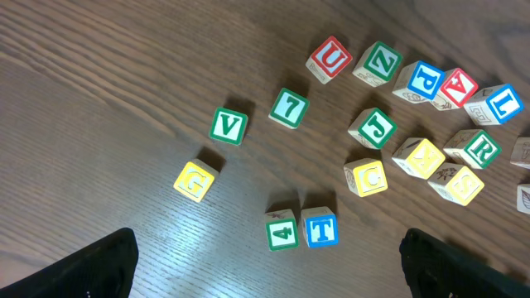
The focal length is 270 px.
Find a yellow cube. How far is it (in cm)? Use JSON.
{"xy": [197, 176], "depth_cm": 25.6}
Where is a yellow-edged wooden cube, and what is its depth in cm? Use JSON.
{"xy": [418, 156], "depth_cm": 26.2}
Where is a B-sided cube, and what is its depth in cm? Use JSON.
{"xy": [373, 128], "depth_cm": 26.0}
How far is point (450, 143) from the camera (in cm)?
28.8
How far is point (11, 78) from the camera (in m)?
0.275
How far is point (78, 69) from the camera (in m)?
0.277
